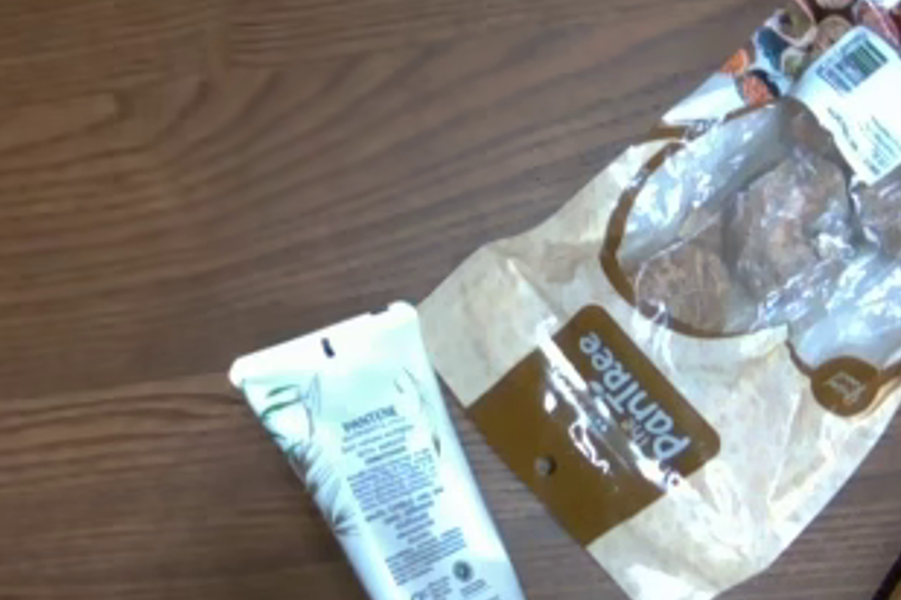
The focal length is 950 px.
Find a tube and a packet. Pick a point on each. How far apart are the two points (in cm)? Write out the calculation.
Tube: pixel (339, 388), depth: about 34.6 cm
Packet: pixel (689, 339), depth: about 33.6 cm
Offset across the image: about 12.6 cm
Depth offset = 34.6 - 33.6 = 1.0 cm
Straight-line distance = sqrt(offset across the image^2 + depth offset^2) = sqrt(12.6^2 + 1.0^2) = 12.6 cm
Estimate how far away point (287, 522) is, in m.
0.372
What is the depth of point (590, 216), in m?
0.353
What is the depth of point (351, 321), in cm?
36.3
